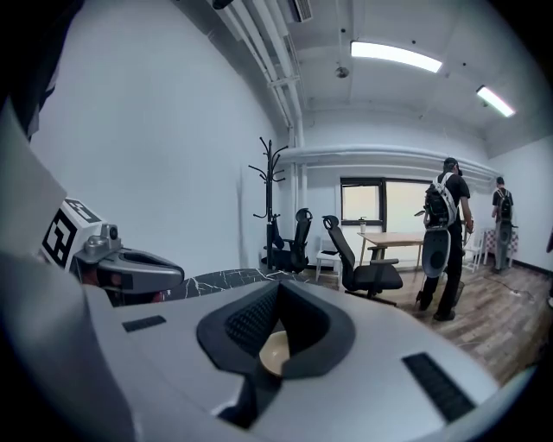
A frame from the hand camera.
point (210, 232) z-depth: 90.5 cm.
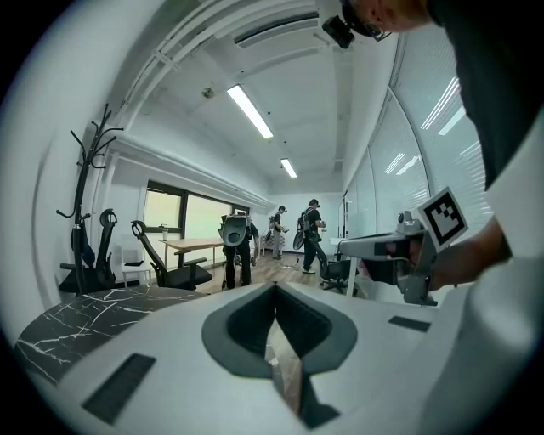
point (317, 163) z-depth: 425.8 cm.
